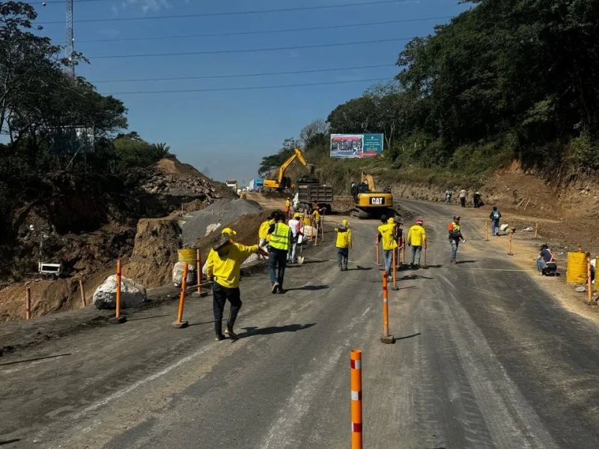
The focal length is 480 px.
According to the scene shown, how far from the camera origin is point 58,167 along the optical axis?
40906mm

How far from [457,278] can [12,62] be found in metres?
31.9

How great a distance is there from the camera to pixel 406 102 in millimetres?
64812

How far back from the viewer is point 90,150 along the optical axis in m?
45.8

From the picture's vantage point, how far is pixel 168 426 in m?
5.05

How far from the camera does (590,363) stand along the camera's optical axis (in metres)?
7.31

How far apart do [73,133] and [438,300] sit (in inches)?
1686

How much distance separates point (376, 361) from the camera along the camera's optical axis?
716cm

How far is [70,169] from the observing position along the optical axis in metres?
40.7

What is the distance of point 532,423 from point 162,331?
6.41 meters

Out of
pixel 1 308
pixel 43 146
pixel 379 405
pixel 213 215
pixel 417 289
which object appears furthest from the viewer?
pixel 43 146

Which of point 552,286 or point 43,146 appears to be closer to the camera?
point 552,286

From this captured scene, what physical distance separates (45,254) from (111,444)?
1158 inches

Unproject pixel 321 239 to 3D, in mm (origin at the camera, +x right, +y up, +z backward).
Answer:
(1112, -773, -24094)

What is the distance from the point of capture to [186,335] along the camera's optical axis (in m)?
8.65

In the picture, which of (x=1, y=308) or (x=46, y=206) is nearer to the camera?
(x=1, y=308)

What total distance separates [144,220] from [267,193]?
29075 mm

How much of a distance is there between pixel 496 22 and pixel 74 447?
44.2m

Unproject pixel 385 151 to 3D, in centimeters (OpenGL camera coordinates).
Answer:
(1291, 1099, -7206)

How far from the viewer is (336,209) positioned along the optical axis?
144 feet

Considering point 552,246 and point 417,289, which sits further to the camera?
point 552,246

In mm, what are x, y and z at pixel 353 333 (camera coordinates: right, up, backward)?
(979, -1993, -8758)

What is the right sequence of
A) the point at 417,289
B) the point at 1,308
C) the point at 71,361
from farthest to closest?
the point at 1,308 → the point at 417,289 → the point at 71,361
